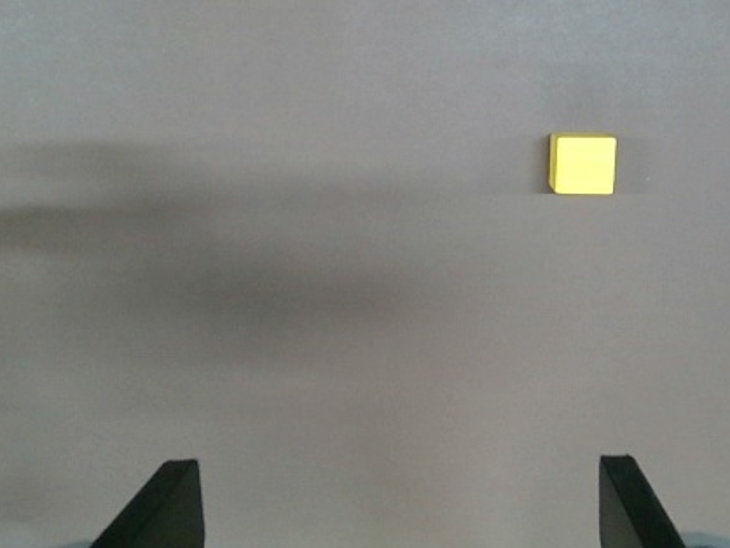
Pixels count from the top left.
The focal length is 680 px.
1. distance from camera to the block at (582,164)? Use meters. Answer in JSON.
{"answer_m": 0.554}
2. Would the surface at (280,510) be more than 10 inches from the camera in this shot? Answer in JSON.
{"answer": true}
